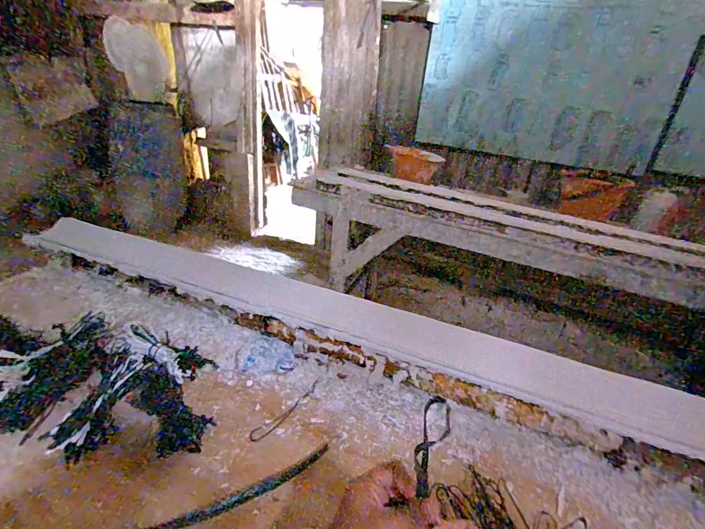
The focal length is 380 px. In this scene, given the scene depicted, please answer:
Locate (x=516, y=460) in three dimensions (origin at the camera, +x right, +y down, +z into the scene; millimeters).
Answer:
(221, 264, 510)

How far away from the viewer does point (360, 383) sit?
60.4 cm

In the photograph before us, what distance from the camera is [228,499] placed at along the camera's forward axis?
42.3 cm

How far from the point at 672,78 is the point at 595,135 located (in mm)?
342

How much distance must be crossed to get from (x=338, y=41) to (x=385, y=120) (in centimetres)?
50.1

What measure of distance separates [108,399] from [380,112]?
2.156 meters

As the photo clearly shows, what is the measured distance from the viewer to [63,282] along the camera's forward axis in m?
0.727

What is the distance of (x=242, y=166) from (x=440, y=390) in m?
2.444

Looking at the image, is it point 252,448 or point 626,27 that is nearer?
point 252,448

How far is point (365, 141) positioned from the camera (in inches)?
86.79

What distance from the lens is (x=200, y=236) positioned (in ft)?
8.997

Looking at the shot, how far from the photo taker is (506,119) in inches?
81.12

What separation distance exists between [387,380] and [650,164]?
186.8 centimetres

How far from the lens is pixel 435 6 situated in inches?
76.92

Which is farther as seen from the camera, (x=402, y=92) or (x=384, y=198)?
(x=402, y=92)

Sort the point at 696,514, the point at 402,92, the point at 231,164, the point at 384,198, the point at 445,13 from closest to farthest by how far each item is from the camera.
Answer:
the point at 696,514
the point at 384,198
the point at 445,13
the point at 402,92
the point at 231,164

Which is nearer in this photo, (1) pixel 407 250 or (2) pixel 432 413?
(2) pixel 432 413

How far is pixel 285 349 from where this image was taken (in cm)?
62.3

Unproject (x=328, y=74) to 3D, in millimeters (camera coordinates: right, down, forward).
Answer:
(-140, -1113, 2227)

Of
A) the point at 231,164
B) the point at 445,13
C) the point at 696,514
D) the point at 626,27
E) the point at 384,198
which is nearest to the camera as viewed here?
the point at 696,514

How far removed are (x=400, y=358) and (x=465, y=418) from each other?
0.415 ft

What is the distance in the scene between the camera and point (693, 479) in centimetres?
50.0

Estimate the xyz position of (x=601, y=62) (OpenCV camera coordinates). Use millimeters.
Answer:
(1185, -960, 1806)
